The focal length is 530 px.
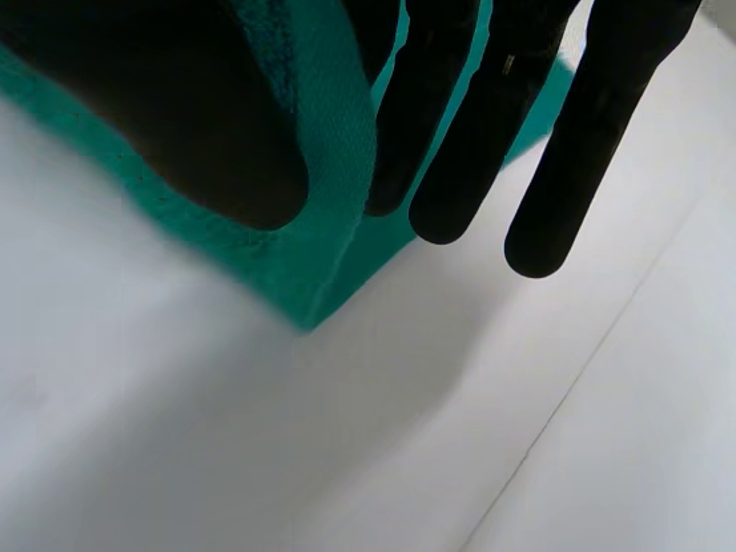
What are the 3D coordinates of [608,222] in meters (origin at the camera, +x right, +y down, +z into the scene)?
(0.130, -0.029, 0.280)

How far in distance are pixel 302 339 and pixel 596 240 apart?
0.554ft

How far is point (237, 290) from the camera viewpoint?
0.19m

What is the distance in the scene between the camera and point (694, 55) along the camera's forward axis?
453mm

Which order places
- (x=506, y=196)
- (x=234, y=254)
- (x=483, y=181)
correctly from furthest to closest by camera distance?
(x=506, y=196)
(x=234, y=254)
(x=483, y=181)

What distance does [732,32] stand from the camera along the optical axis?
0.53 meters

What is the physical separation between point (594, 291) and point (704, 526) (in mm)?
105

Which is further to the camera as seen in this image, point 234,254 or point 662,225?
point 662,225

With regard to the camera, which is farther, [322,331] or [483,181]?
[322,331]

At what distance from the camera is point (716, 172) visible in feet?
1.18

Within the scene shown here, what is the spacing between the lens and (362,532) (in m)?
0.17

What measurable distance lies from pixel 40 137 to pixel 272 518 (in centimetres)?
15.8

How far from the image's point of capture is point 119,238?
0.18m

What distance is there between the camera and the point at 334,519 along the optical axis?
16.8 centimetres

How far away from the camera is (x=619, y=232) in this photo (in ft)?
0.92

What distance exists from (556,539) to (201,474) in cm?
12.6

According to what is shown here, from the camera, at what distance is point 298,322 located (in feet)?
0.62

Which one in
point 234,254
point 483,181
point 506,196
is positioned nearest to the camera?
point 483,181

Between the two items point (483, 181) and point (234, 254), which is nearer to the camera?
point (483, 181)

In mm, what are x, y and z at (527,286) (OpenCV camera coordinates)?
(72, 5, 236)

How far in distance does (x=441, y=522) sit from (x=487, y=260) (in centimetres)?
10.9

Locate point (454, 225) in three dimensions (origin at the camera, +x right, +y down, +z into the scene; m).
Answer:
(0.024, -0.014, 0.144)

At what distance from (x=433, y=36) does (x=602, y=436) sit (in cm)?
17.0
